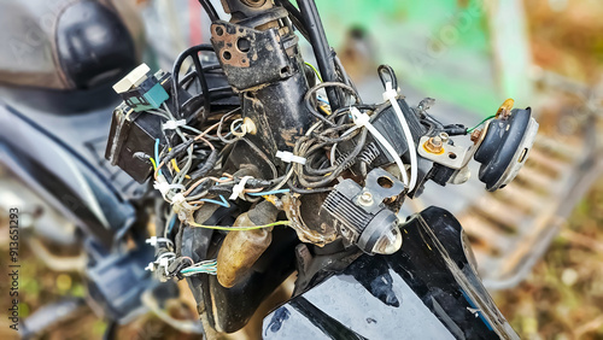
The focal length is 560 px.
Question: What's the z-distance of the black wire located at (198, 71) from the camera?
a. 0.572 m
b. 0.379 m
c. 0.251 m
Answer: a

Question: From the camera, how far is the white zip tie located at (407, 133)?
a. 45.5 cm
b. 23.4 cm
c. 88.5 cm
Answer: a

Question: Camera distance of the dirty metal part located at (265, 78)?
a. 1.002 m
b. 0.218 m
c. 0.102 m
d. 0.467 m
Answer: d

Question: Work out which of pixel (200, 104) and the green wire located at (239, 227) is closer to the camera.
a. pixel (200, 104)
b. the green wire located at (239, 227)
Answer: b

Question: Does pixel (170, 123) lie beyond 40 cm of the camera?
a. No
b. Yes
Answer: b

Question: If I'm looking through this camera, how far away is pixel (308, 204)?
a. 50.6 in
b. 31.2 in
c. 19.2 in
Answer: c

